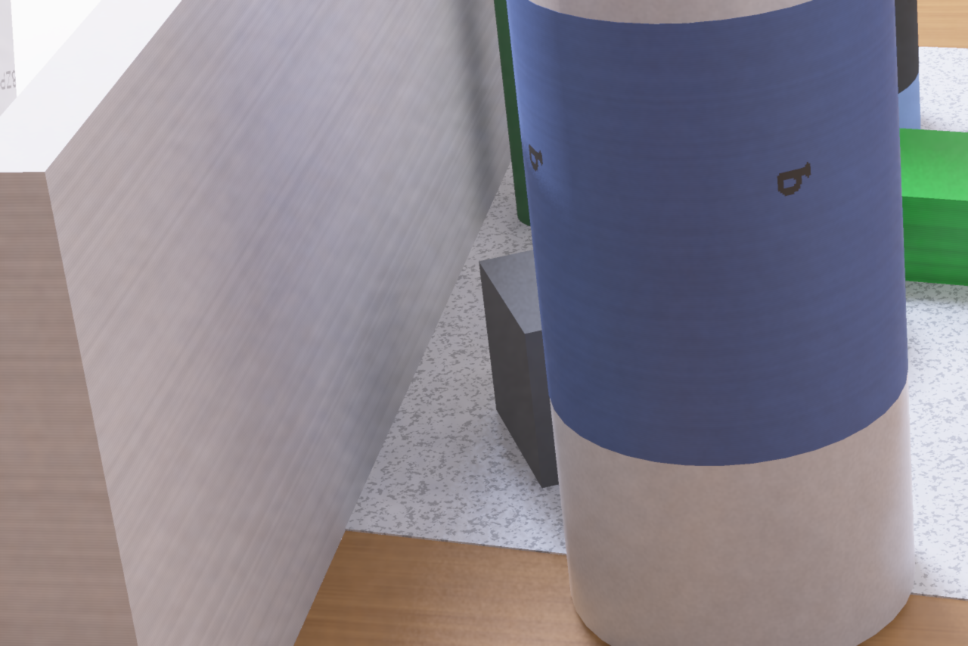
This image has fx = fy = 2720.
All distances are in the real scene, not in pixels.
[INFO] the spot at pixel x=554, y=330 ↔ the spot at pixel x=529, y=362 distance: 2.2 in
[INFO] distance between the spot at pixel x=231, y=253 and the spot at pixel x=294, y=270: 1.4 in
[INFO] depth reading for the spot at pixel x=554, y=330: 17.3 in
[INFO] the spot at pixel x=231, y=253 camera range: 17.2 in
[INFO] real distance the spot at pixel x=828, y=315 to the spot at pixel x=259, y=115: 4.0 in
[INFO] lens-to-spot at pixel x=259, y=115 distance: 17.7 in
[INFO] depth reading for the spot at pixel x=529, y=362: 19.5 in
